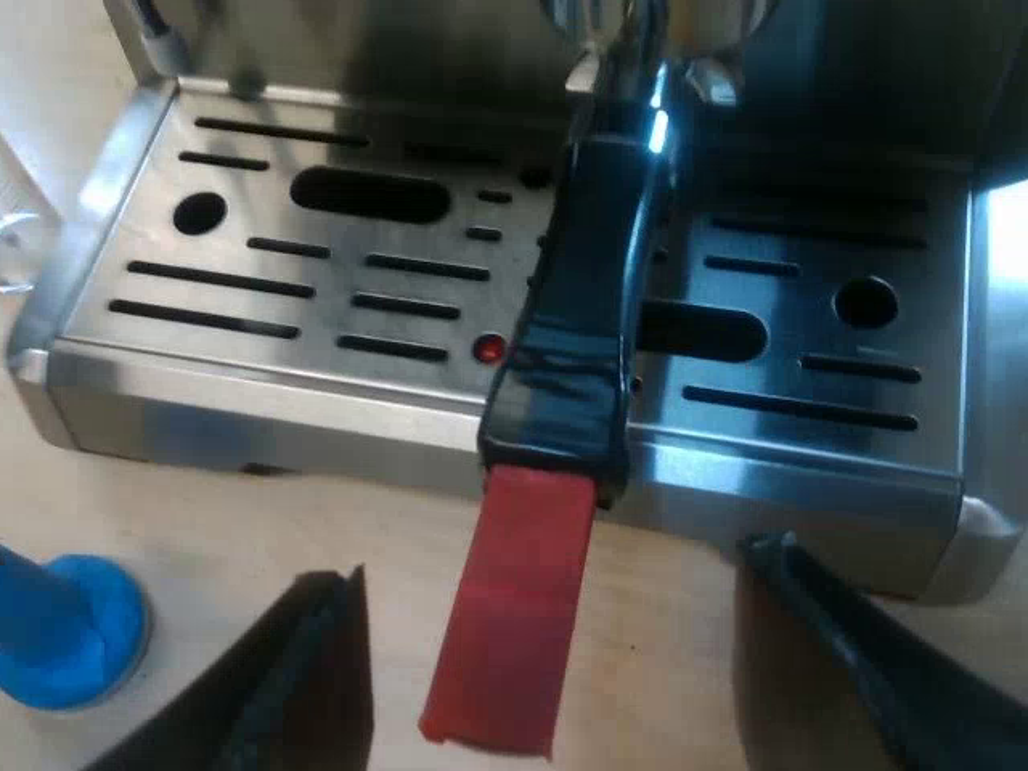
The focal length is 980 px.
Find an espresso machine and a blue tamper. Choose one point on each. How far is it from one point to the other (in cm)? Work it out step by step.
Espresso machine: at (291, 280), depth ≈ 32.5 cm
Blue tamper: at (73, 611), depth ≈ 30.6 cm
Offset across the image ≈ 12.2 cm
Depth offset = 32.5 - 30.6 = 1.9 cm
Total distance = √(offset across the image² + depth offset²) = √(12.2² + 1.9²) = 12.3 cm
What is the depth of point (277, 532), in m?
0.345
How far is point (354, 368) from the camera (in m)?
0.308
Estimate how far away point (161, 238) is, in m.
0.337
